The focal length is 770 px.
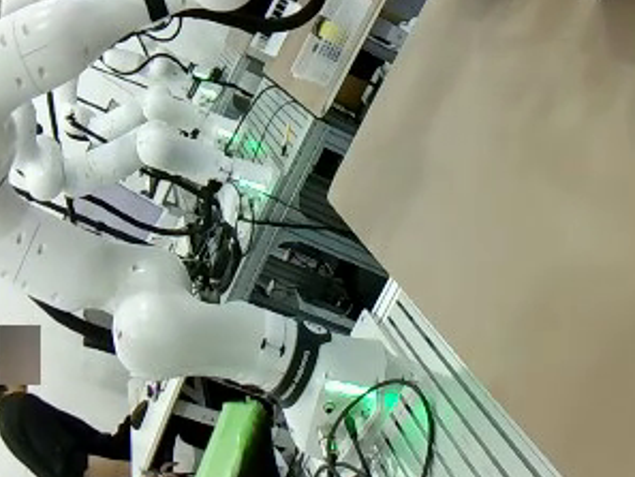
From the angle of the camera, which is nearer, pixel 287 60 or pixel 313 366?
pixel 313 366

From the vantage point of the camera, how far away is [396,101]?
1.134m

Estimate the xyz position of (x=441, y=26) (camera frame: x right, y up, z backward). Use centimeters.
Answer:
(17.5, 30.7, -108.4)

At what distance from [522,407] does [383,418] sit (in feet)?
1.592

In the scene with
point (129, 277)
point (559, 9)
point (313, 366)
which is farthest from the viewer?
point (313, 366)

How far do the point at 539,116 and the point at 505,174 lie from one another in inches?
2.68

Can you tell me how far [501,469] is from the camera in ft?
2.649

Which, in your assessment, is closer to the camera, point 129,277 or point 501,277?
point 501,277

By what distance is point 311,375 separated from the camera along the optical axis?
3.594 ft

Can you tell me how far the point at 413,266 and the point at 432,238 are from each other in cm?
4.1

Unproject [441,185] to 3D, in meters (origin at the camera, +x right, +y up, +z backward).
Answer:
(0.143, 0.062, -0.886)

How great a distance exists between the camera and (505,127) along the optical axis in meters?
0.798

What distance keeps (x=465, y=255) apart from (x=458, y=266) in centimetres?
1.3

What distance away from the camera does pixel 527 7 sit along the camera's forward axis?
860 millimetres

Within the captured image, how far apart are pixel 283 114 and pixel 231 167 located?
24.9 centimetres

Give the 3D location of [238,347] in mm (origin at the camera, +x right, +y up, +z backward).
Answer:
(-109, -146, -1037)

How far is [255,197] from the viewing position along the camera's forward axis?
2292 mm

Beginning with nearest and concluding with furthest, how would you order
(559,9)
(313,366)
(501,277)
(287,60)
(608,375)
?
(608,375), (501,277), (559,9), (313,366), (287,60)

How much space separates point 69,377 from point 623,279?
3.484m

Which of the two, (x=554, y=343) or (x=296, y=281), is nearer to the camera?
(x=554, y=343)

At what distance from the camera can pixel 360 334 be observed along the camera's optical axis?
4.067 feet

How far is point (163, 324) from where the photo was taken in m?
0.976

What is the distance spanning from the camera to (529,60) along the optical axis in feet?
2.653
